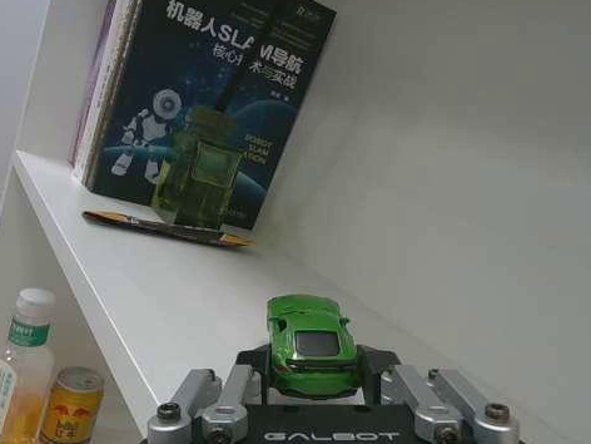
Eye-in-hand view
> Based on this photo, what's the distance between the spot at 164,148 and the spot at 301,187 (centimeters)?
~14.8 cm
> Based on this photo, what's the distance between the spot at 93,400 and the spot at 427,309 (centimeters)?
~45.2 cm
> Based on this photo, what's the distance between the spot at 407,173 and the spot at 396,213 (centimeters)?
~3.5 cm
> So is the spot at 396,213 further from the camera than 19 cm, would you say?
Yep
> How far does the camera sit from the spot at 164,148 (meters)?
Close to 0.512 m.
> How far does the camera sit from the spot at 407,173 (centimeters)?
Estimated at 42.0 cm.
